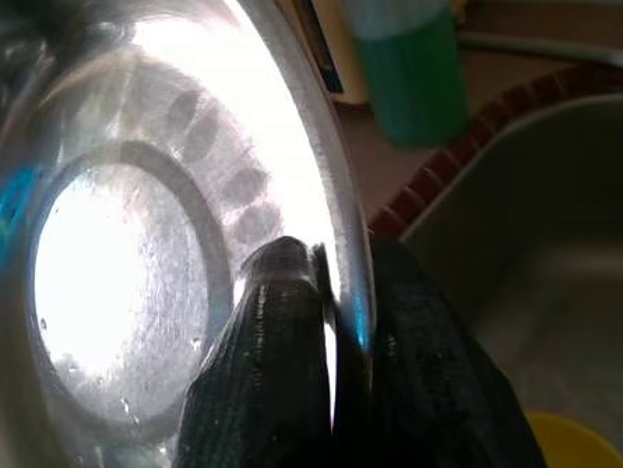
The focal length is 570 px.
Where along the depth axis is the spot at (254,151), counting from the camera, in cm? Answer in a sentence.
From the viewpoint of this photo, the spot at (254,151) is 12cm away.

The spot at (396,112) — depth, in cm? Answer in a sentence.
The spot at (396,112) has a depth from the camera of 35cm.

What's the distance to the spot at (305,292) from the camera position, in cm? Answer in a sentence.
The depth of the spot at (305,292) is 7cm.

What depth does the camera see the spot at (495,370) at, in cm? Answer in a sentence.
The distance between the lens and the spot at (495,370) is 7cm.

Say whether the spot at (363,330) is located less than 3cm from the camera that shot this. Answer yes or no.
No.

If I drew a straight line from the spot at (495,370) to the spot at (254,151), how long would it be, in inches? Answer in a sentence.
The spot at (254,151) lies at a distance from the spot at (495,370) of about 3in.

